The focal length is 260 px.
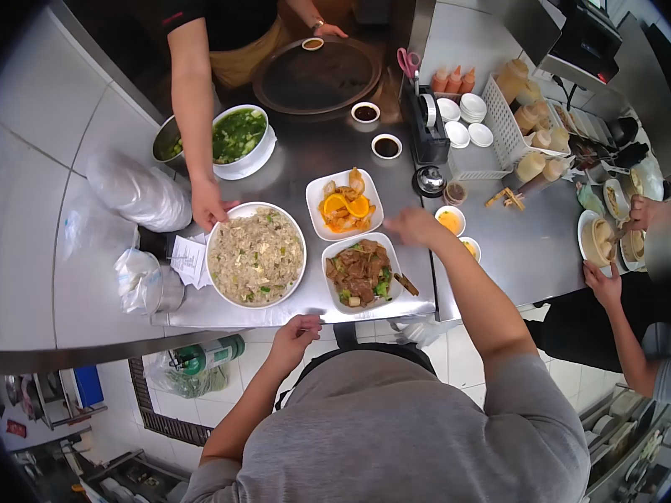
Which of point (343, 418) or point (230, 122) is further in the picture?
point (230, 122)

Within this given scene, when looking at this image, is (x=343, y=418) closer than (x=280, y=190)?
Yes

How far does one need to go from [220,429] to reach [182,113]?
24.25 inches

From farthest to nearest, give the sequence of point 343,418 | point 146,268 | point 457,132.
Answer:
point 457,132 > point 146,268 > point 343,418

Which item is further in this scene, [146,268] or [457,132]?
[457,132]

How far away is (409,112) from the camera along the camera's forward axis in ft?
1.81

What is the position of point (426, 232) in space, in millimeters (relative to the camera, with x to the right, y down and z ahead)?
(148, -32, 405)

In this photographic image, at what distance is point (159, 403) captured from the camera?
4.238 ft

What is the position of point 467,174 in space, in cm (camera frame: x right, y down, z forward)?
(31.3, -18.6, 53.7)

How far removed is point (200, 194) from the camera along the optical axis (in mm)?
457

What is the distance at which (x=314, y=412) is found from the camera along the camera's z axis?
0.22 meters

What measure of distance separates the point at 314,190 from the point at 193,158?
0.28m

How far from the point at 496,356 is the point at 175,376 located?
113.4cm

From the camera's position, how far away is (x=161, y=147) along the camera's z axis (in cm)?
60.2

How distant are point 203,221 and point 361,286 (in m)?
0.36

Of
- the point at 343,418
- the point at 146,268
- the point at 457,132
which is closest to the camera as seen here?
the point at 343,418

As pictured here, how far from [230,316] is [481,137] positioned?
780 millimetres

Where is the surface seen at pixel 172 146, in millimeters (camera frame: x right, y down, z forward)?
(-515, -329, 637)

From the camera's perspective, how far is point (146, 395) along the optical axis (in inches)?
52.10

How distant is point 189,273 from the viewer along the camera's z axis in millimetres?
534

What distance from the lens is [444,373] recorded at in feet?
4.12

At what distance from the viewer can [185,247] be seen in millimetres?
528

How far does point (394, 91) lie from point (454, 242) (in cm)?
53.7
